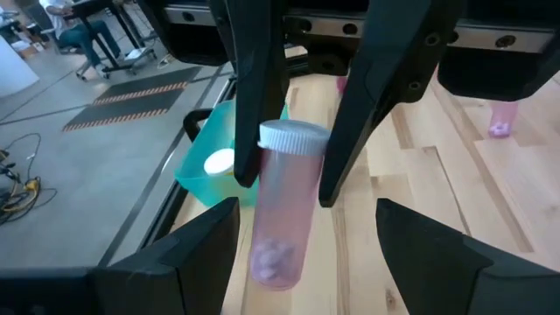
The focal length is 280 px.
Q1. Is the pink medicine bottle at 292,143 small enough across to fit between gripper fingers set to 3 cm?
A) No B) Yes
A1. B) Yes

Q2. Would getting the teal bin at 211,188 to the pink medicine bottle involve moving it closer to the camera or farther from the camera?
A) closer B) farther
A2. A) closer

